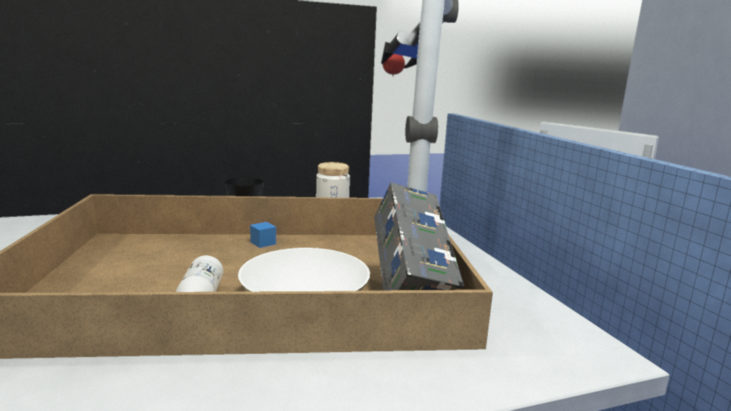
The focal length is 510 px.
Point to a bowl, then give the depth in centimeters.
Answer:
(303, 271), 75.4 centimeters

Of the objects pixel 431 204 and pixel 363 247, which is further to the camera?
pixel 363 247

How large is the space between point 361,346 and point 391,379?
61 mm

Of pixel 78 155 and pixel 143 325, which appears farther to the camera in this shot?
pixel 78 155

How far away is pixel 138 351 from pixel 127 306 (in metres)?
0.06

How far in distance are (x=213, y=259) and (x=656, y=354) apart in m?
0.65

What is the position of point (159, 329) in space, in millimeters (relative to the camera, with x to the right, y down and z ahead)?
(-226, 136, 555)

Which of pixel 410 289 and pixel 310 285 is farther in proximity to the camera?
pixel 310 285

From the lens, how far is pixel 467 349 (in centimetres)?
60.1

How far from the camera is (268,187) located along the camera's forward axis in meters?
1.42

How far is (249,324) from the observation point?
0.56 m

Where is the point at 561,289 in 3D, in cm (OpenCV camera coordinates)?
(35.0, 14.9, 90.2)

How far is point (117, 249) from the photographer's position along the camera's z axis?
2.775ft

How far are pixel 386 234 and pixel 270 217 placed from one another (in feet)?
1.04

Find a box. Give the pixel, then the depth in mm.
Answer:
(414,242), 640 mm

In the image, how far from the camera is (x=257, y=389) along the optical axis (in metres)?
0.51

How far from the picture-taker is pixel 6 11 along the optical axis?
1.11m

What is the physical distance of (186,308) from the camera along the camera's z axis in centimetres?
55.1

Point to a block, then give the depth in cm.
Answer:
[263,235], 87.9 cm

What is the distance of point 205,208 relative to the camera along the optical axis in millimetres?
922
